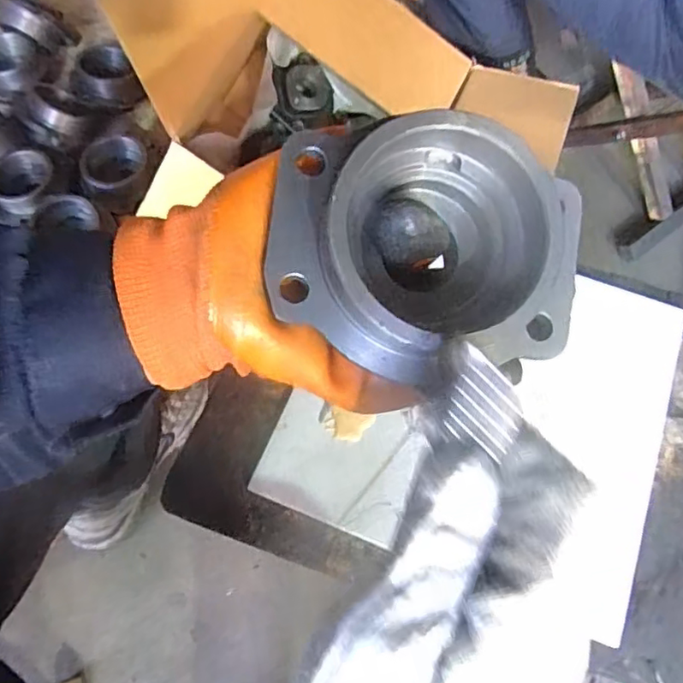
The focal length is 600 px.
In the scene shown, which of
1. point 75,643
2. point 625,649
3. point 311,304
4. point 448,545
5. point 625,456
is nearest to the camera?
point 448,545

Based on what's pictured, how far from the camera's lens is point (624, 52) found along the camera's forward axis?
76.7 cm

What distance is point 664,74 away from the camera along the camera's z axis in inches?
28.94

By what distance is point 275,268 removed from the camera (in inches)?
8.94

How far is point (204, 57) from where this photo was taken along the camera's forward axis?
64.5 cm

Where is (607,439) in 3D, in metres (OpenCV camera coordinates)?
(0.235, 0.087, 0.538)

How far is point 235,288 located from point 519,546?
131 mm

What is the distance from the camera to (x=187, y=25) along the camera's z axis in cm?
59.9

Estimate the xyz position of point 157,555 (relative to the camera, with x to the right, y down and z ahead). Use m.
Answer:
(-0.230, 0.267, 0.738)

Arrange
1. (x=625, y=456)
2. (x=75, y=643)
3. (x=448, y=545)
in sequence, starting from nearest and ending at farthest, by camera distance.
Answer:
(x=448, y=545) < (x=625, y=456) < (x=75, y=643)

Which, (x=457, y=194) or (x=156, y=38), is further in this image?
(x=156, y=38)

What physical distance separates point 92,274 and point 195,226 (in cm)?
4.7

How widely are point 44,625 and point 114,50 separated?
796mm

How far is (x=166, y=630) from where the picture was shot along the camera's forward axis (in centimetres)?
71.5

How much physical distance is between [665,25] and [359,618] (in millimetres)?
761

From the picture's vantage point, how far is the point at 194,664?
69.9 centimetres

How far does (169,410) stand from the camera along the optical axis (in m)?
0.762

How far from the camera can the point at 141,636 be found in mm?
711

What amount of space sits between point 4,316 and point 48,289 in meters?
0.019

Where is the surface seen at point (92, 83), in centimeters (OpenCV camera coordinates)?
(-34.9, -36.1, 84.5)

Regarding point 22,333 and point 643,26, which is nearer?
point 22,333

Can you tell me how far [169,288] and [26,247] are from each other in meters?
0.073

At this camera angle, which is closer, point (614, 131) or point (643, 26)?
point (643, 26)
